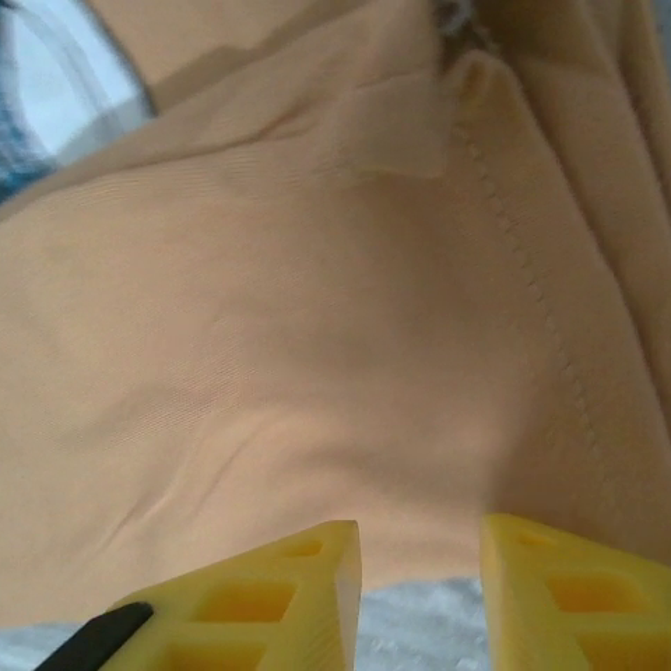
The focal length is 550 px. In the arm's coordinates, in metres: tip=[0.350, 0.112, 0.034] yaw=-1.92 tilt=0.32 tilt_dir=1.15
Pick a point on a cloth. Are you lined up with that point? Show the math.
Cloth: at (358, 297)
Spot straight below the gripper: (444, 484)
Offset right in the image ≈ -0.016 m
Offset up in the image ≈ 0.038 m
Image right, in the arm's axes = (cos(yaw), sin(yaw)) = (cos(-1.92), sin(-1.92)) = (-0.342, -0.940)
Image up, in the arm's axes = (-sin(yaw), cos(yaw)) = (0.940, -0.342)
Move = offset right · image right + offset up · image up = -0.016 · (-0.342, -0.940) + 0.038 · (0.940, -0.342) = (0.041, 0.002) m
Target = tip + move = (0.350, 0.112) + (0.041, 0.002) = (0.391, 0.114) m
Length of the move = √(0.041² + 0.002²) = 0.041 m
Lined up (within 0.02 m)? 0.041 ≥ 0.02, so no
